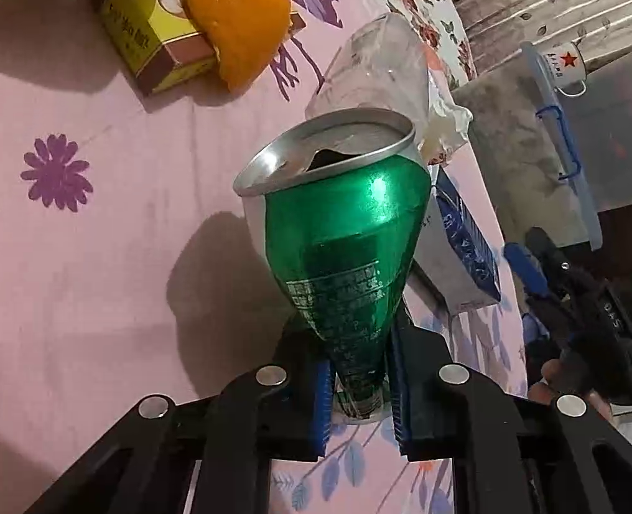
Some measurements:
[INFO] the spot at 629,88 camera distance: 21.5 inches
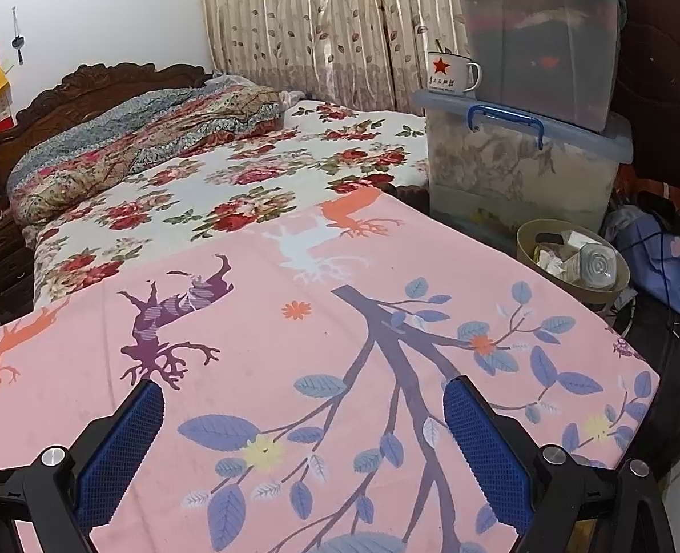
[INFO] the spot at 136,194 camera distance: 41.5 inches
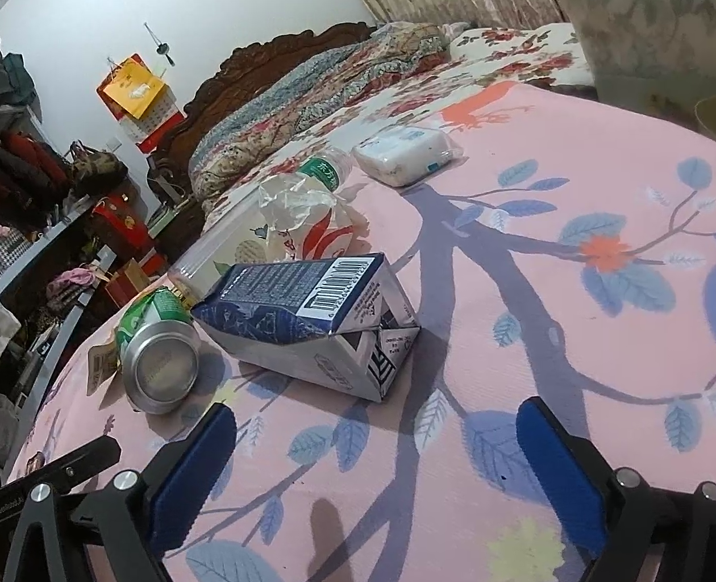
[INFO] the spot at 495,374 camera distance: 5.1 inches
